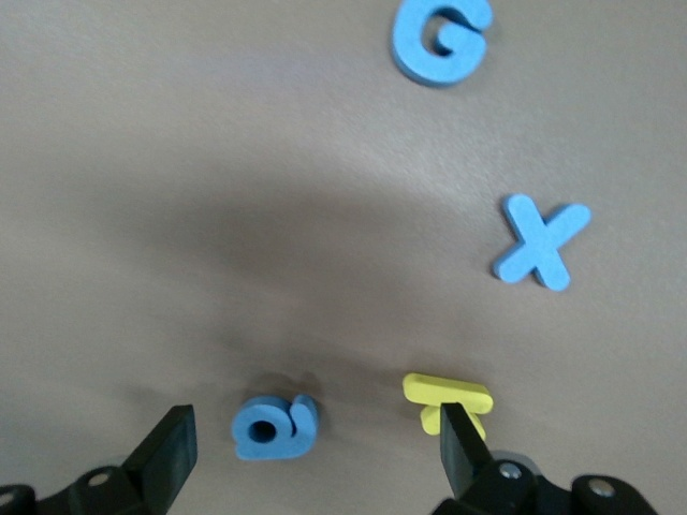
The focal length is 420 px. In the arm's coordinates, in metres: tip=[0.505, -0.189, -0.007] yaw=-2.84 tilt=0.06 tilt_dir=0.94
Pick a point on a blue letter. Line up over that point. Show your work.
Blue letter: pixel (458, 45)
Going straight down, the gripper lands at: (318, 410)
Offset right in the image ≈ 0.051 m
Offset up in the image ≈ 0.133 m
Image right, in the arm's axes = (cos(yaw), sin(yaw)) = (cos(-2.84), sin(-2.84)) = (-0.955, -0.297)
Image up, in the arm's axes = (-sin(yaw), cos(yaw)) = (0.297, -0.955)
Move = offset right * image right + offset up * image up = 0.051 * (-0.955, -0.297) + 0.133 * (0.297, -0.955) = (-0.009, -0.142) m
Goal = tip + move = (0.505, -0.189) + (-0.009, -0.142) = (0.496, -0.331) m
Length of the move = sqrt((-0.009)^2 + (-0.142)^2) = 0.142 m
Lined up before the move (within 0.02 m)? 0.142 >= 0.02, so no
